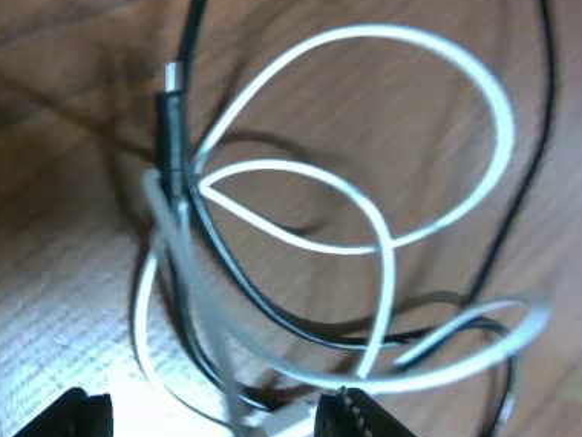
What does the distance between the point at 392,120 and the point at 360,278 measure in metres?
0.061

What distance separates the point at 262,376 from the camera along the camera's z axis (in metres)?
0.172

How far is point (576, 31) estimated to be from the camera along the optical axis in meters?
0.267

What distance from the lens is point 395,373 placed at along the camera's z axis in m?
0.212

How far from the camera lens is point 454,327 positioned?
0.736 feet

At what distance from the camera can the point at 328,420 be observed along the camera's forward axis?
9.3 centimetres

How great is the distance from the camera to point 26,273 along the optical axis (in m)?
0.124

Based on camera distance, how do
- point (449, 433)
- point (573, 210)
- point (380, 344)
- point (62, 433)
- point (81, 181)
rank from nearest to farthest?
point (62, 433) < point (81, 181) < point (380, 344) < point (449, 433) < point (573, 210)

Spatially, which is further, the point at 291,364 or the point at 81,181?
the point at 291,364

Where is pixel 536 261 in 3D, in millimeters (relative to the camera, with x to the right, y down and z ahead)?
(120, 22, 265)

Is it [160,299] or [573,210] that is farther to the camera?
[573,210]

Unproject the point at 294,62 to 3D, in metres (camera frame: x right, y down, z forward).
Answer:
(0.000, -0.052, 0.171)

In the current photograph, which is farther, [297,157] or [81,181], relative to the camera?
[297,157]

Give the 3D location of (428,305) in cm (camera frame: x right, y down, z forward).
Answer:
(5.7, 3.7, 22.0)

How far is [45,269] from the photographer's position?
0.416 feet

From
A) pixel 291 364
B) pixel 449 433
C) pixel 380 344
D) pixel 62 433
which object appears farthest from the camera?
pixel 449 433

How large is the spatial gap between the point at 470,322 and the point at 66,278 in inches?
6.91

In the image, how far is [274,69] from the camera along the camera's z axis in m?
0.164

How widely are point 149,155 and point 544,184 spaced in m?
0.203

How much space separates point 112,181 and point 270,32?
71 mm

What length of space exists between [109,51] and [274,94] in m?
0.056

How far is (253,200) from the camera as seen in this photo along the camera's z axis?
0.165 meters
